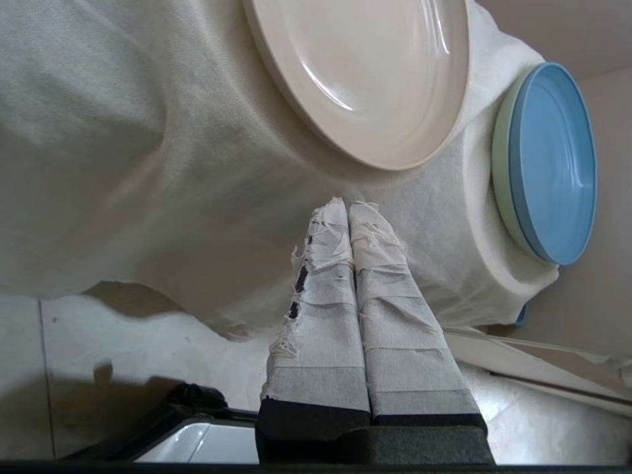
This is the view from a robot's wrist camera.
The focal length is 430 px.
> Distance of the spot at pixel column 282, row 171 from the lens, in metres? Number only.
0.234
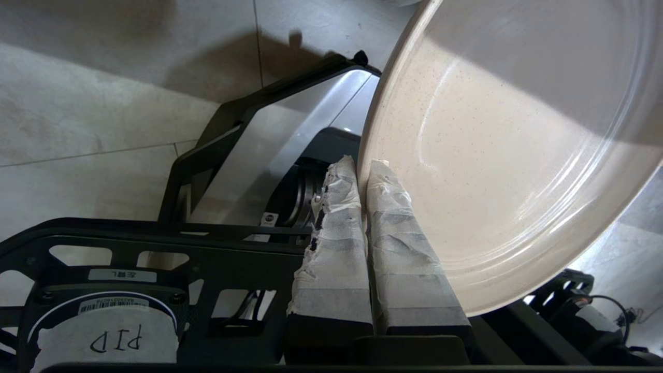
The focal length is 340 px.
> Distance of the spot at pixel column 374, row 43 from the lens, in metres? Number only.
0.701
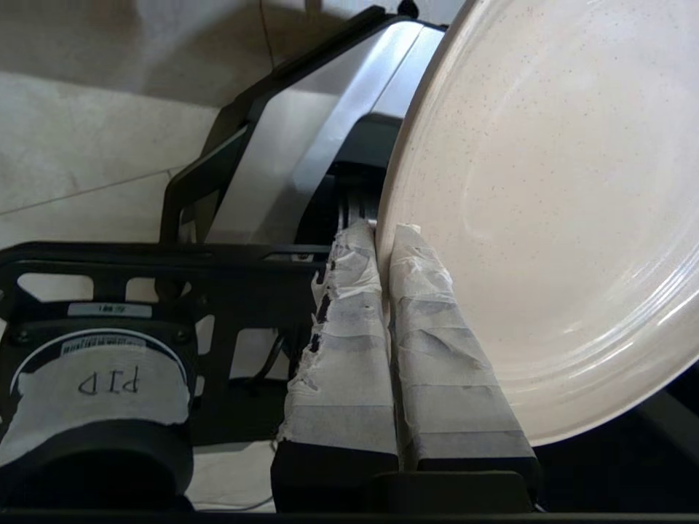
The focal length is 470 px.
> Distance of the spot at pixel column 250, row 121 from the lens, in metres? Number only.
0.463
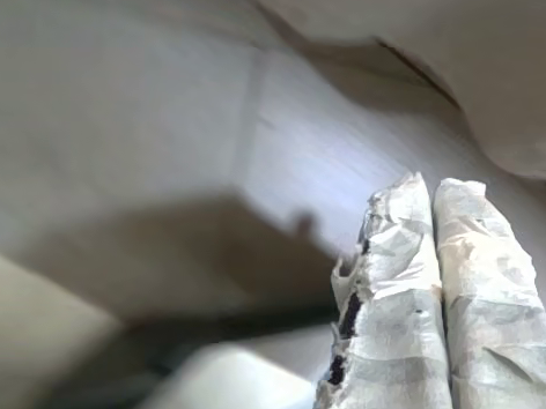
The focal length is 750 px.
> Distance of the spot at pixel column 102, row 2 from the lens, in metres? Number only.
0.655
